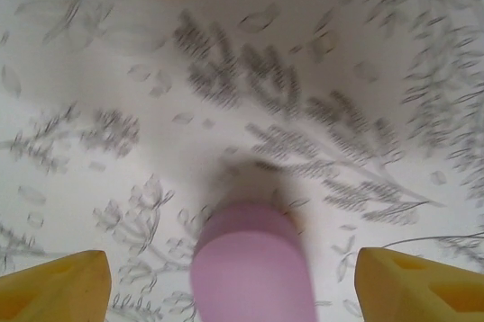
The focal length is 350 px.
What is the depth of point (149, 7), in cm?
11.3
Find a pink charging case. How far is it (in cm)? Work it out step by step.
Location: (250, 280)
Edge pixels: (190, 277), (310, 277)
Apparent span = 310 - 190 = 120 px
True span ~ 4.0 cm
Distance from the camera = focal length * true span / apparent span = 350 * 4.0 / 120 = 11.7 cm
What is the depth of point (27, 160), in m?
0.134
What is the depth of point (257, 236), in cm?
11.1
